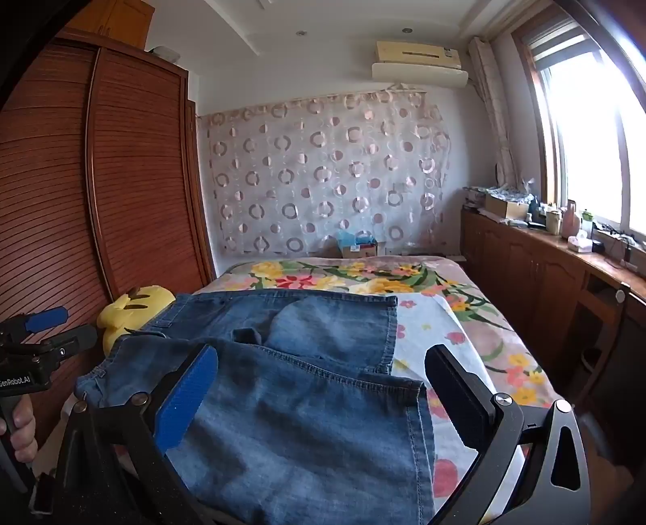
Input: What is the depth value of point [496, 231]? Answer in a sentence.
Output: Point [496, 231] sits 1.35 metres from the camera.
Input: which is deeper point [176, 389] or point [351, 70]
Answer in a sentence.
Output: Of point [176, 389] and point [351, 70], the one sitting further away is point [351, 70].
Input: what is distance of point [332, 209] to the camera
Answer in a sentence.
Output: Seen from the camera, point [332, 209] lies at a depth of 2.04 metres.
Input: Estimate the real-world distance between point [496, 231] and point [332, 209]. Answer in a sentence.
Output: Going straight from point [496, 231] to point [332, 209] covers 1.31 metres.
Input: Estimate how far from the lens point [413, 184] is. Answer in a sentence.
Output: From where the picture was taken, point [413, 184] is about 1.84 metres away.
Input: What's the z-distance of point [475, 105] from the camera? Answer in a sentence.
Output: Relative to the camera, point [475, 105] sits at a depth of 1.52 metres.
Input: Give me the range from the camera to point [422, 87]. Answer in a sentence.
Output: The depth of point [422, 87] is 1.56 metres.
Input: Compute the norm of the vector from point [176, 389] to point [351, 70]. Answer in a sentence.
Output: A straight line from point [176, 389] to point [351, 70] would be 2.43 metres long.
